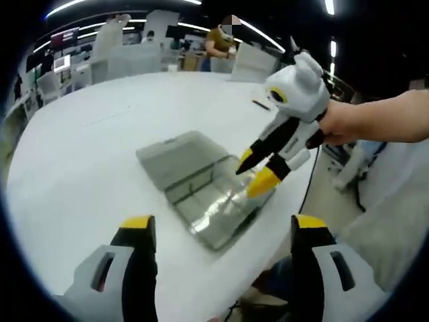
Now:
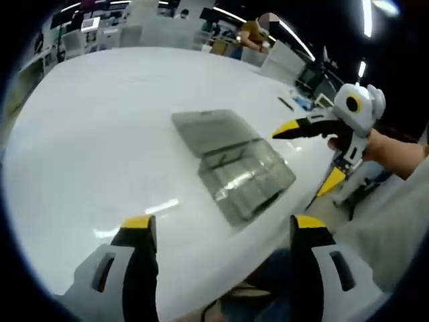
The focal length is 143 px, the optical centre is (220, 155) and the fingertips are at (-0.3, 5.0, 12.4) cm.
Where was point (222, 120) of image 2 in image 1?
[188, 144]
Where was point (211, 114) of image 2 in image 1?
[176, 140]
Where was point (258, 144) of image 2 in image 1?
[228, 161]
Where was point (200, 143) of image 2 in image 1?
[166, 175]
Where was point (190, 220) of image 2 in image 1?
[168, 256]
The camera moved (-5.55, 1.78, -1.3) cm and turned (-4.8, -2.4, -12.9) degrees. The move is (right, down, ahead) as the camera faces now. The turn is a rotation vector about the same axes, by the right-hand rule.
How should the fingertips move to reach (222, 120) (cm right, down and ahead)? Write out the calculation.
Match in image 1: (188, 144)
Lens distortion: small
Without the rotation = (188, 144) rotated by (4.8, 2.4, 12.9) degrees = (198, 126)
Disparity in x = 198 − 222 = -24 px
Pixels from centre = 198 − 220 = -22 px
Depth = (focal length × move right − pixels from centre × move ahead) ÷ disparity = (143 × (-5.55) − (-22) × (-1.3)) ÷ (-24) = (-793.65 − 28.6) ÷ (-24) = -822.25 ÷ (-24) = 34.3 cm
Right of the camera ≈ 0.5 cm
Down from the camera ≈ -8.7 cm
From the fingertips = (right, down, depth) − fingertips = (0.5, -8.7, 34.3) − (-0.3, 5.0, 12.4) = (0.8, -13.7, 21.9) cm
Would closing now pinch that exact spot? no
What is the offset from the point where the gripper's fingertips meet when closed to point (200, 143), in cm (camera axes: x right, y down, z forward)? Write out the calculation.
Match in image 1: (166, 175)
Lens distortion: too large to triangulate
Estimated depth ≈ 25.2 cm
Right of the camera ≈ -3.7 cm
Down from the camera ≈ -2.3 cm
From the fingertips = (right, down, depth) − fingertips = (-3.7, -2.3, 25.2) − (-0.3, 5.0, 12.4) = (-3.4, -7.3, 12.8) cm
Would closing now pinch that exact spot? no
